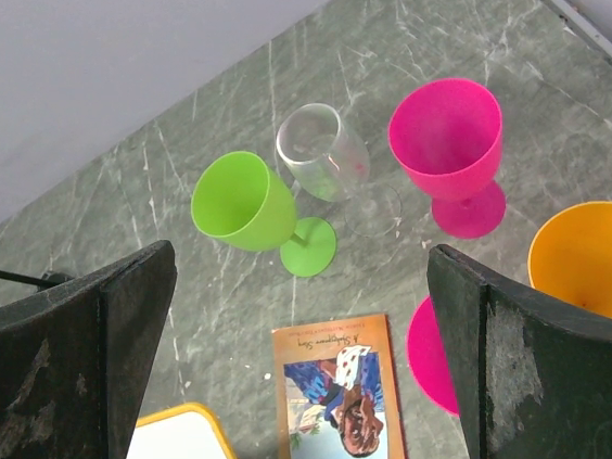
<question>To get the orange book located at <339, 416> onto the green goblet located at <242, 204>, is the required image direction down or up?</question>
<answer>up</answer>
<question>Quick check: is the hand left or right of the orange book located at <339, 416> in the frame?</question>
<answer>left</answer>
<question>is the green goblet located at <242, 204> on the right or left of the robot hand in this shot?</question>
<answer>left</answer>
